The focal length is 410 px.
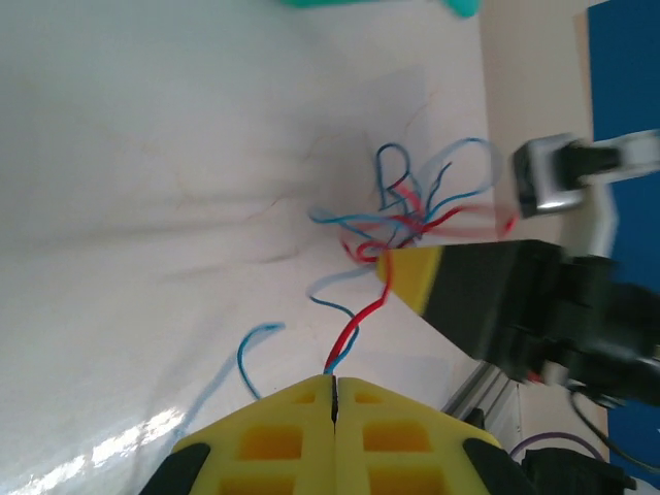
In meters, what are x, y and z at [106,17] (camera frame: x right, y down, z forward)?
(-0.091, -0.094, 0.164)

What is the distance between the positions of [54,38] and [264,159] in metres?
0.108

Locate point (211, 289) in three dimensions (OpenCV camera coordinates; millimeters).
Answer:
(-58, 21, 200)

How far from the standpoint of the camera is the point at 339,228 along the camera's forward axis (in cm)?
28.7

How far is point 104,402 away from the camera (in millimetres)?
158

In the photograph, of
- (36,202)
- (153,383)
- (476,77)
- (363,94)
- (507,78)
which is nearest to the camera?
(36,202)

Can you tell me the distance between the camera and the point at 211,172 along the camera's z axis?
0.202 metres

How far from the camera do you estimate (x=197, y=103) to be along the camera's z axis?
197 millimetres

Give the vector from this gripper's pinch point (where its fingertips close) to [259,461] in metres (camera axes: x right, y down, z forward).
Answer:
(-0.012, -0.003, -0.034)

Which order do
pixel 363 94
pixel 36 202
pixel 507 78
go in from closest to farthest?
pixel 36 202 < pixel 363 94 < pixel 507 78

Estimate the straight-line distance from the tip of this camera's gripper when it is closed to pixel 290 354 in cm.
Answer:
15.4

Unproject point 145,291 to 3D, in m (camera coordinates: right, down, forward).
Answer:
(-0.079, 0.019, 0.173)

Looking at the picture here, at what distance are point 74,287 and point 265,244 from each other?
3.93 inches

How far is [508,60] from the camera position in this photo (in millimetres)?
624

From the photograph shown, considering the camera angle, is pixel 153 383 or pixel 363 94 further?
pixel 363 94

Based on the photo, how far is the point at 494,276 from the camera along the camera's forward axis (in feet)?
0.606

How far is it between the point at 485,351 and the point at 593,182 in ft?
0.336

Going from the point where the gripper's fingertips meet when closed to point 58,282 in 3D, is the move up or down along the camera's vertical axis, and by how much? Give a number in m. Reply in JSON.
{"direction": "up", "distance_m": 0.022}

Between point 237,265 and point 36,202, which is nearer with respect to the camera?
point 36,202

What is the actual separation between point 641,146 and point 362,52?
0.207m

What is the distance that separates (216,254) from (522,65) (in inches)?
24.02

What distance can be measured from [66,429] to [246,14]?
21.7 centimetres

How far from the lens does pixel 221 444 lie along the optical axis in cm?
6.4

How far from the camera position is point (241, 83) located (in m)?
0.220

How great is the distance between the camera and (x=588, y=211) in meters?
0.201

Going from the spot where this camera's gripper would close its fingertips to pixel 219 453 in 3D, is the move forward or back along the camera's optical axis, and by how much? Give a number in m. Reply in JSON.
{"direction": "back", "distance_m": 0.032}

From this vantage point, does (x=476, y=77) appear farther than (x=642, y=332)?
Yes
